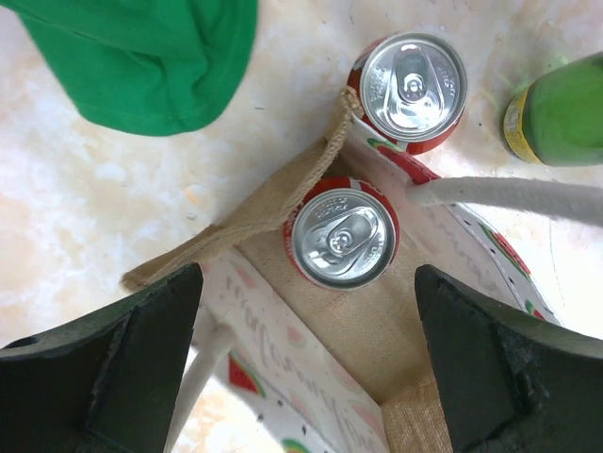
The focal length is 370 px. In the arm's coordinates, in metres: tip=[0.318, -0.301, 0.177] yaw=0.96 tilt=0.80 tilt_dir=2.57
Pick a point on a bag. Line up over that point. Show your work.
Bag: pixel (367, 326)
Spot straight below the gripper: (313, 257)
Offset right in the picture ≈ 0.041 m
Offset up in the picture ≈ -0.078 m
Picture right, in the arm's axes = (cos(yaw), sin(yaw)) = (cos(0.96), sin(0.96)) = (0.574, 0.819)
Picture up, in the arm's axes = (-sin(yaw), cos(yaw)) = (-0.819, 0.574)
Move = offset right * picture right + offset up * picture up = 0.041 * (0.574, 0.819) + (-0.078) * (-0.819, 0.574) = (0.087, -0.011) m
New position = tip + move = (0.318, -0.301) + (0.087, -0.011) = (0.405, -0.312) m
Length of the move = sqrt(0.087^2 + (-0.011)^2) = 0.088 m
Lined up before the move (within 0.02 m)? 0.088 >= 0.02, so no
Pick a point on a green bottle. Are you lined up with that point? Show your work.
Green bottle: pixel (553, 120)
Spot straight below the gripper: (313, 257)
Offset right in the picture ≈ 0.148 m
Offset up in the picture ≈ 0.078 m
Picture right, in the arm's axes = (cos(yaw), sin(yaw)) = (cos(0.96), sin(0.96)) = (0.574, 0.819)
Picture up, in the arm's axes = (-sin(yaw), cos(yaw)) = (-0.819, 0.574)
Move = offset right * picture right + offset up * picture up = 0.148 * (0.574, 0.819) + 0.078 * (-0.819, 0.574) = (0.021, 0.166) m
New position = tip + move = (0.318, -0.301) + (0.021, 0.166) = (0.339, -0.135) m
Length of the move = sqrt(0.021^2 + 0.166^2) = 0.167 m
Lined up (within 0.02 m)? 0.167 >= 0.02, so no
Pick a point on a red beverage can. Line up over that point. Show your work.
Red beverage can: pixel (342, 233)
Spot straight below the gripper: (313, 257)
Offset right in the picture ≈ 0.016 m
Offset up in the picture ≈ 0.012 m
Picture right, in the arm's axes = (cos(yaw), sin(yaw)) = (cos(0.96), sin(0.96)) = (0.574, 0.819)
Picture up, in the arm's axes = (-sin(yaw), cos(yaw)) = (-0.819, 0.574)
Move = offset right * picture right + offset up * picture up = 0.016 * (0.574, 0.819) + 0.012 * (-0.819, 0.574) = (-0.001, 0.020) m
New position = tip + move = (0.318, -0.301) + (-0.001, 0.020) = (0.317, -0.281) m
Length of the move = sqrt((-0.001)^2 + 0.020^2) = 0.02002 m
Lined up before the move (within 0.02 m)? 0.02002 >= 0.02, so no
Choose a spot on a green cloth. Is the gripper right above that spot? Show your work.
Green cloth: pixel (143, 66)
Spot straight below the gripper: (313, 257)
Offset right in the picture ≈ -0.129 m
Offset up in the picture ≈ 0.130 m
Picture right, in the arm's axes = (cos(yaw), sin(yaw)) = (cos(0.96), sin(0.96)) = (0.574, 0.819)
Picture up, in the arm's axes = (-sin(yaw), cos(yaw)) = (-0.819, 0.574)
Move = offset right * picture right + offset up * picture up = -0.129 * (0.574, 0.819) + 0.130 * (-0.819, 0.574) = (-0.181, -0.031) m
New position = tip + move = (0.318, -0.301) + (-0.181, -0.031) = (0.137, -0.332) m
Length of the move = sqrt((-0.181)^2 + (-0.031)^2) = 0.184 m
Lined up (within 0.02 m)? 0.184 >= 0.02, so no
